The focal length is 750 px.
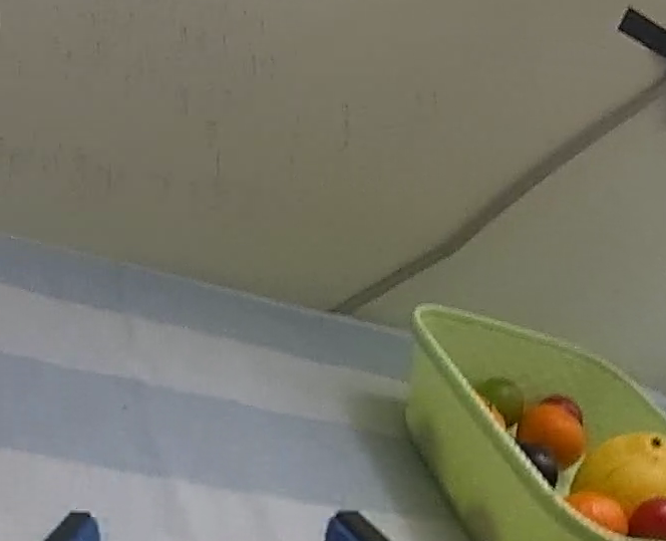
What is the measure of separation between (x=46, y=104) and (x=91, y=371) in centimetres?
15.2

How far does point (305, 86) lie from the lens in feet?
1.319

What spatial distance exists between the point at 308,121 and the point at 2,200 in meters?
0.173

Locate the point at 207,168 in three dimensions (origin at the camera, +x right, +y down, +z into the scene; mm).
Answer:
(-68, -57, 406)

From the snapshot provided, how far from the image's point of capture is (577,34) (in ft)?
1.442

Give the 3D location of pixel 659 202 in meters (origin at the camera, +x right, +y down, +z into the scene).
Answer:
(0.251, -0.057, 0.534)

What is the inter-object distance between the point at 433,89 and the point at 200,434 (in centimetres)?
24.9

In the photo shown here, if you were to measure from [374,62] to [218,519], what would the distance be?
0.878 feet

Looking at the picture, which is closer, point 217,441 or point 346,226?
point 217,441

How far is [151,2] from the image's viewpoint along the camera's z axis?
1.153 ft

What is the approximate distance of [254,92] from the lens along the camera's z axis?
0.394 m

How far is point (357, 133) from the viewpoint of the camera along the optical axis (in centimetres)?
42.7

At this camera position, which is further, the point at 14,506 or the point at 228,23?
the point at 228,23

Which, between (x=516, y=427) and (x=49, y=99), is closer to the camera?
(x=49, y=99)

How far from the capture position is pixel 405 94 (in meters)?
0.424

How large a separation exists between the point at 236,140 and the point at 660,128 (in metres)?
0.307

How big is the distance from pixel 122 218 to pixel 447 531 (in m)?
0.240

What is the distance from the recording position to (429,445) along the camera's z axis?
1.110ft

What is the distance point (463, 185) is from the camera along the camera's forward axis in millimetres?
468

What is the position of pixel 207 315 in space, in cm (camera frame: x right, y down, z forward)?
(-6.6, 2.4, 38.8)

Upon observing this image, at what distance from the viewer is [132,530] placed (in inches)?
8.75

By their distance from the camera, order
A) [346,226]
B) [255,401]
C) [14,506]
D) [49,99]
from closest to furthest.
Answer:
[14,506] < [255,401] < [49,99] < [346,226]

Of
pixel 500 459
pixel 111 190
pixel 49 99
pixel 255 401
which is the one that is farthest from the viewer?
pixel 111 190
